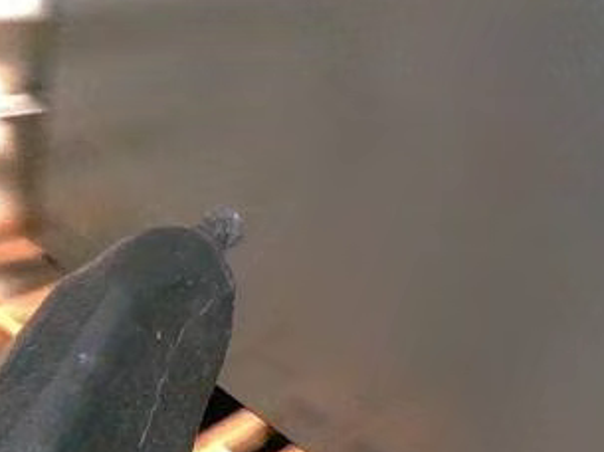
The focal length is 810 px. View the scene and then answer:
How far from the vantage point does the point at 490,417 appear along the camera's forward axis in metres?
0.268

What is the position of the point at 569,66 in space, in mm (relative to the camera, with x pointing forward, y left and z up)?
(215, -74, 44)

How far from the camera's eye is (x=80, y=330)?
71 mm

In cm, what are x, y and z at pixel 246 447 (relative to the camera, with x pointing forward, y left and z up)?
(34.4, 2.1, -9.0)

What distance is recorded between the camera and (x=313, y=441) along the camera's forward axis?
1.066 ft

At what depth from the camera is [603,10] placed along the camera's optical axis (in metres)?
0.204

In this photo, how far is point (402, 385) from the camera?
28.9 cm

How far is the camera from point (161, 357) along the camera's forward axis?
0.252ft

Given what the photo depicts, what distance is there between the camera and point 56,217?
389mm

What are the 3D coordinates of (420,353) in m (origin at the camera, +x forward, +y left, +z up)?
(0.280, -0.042, -0.044)

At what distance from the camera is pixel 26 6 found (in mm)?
397

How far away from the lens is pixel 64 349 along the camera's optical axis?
69 millimetres
